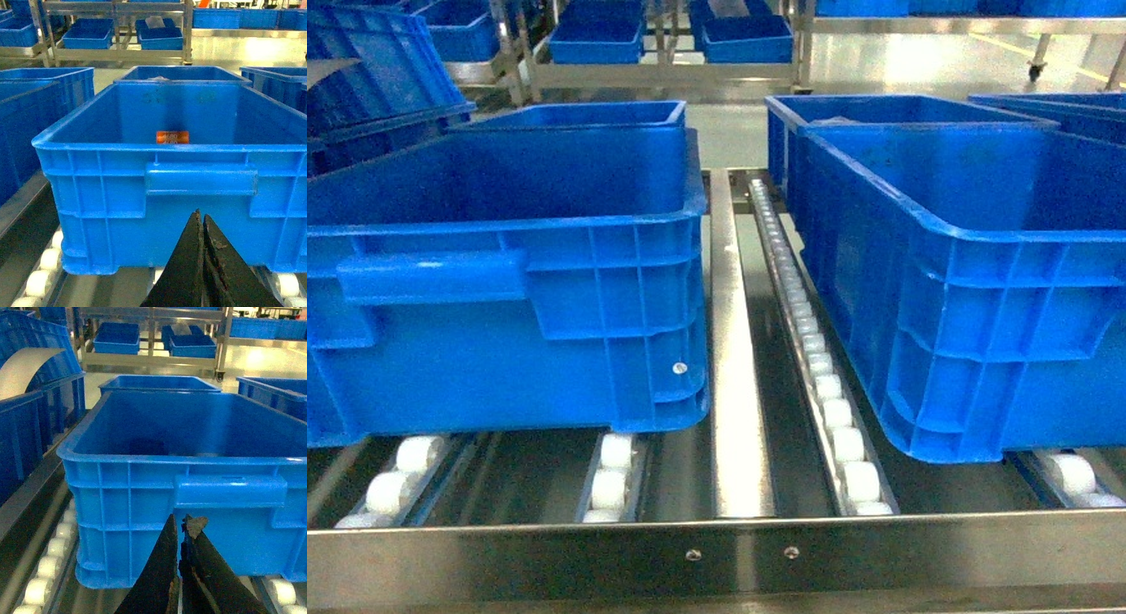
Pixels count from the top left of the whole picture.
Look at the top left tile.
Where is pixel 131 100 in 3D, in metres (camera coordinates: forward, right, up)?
(0.626, -0.053, 0.127)

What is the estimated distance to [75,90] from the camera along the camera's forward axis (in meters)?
0.87

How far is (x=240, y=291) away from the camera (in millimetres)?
59

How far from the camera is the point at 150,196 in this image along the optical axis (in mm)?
257

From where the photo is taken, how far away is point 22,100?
49.2 centimetres

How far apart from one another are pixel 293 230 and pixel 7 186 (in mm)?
429

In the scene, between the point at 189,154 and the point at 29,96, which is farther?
the point at 29,96

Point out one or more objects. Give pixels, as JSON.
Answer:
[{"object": "glossy pale floor", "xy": [267, 52]}]

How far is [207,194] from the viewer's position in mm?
235

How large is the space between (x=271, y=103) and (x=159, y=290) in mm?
440

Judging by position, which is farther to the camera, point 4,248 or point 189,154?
point 4,248

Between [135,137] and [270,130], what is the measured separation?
0.33 meters

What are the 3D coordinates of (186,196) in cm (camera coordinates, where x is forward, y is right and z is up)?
(25.5, 3.3, -4.3)

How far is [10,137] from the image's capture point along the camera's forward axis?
45.0cm

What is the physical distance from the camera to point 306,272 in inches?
11.20

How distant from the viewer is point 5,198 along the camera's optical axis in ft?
1.41

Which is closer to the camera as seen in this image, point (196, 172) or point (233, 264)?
point (233, 264)

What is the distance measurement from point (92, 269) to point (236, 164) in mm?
201
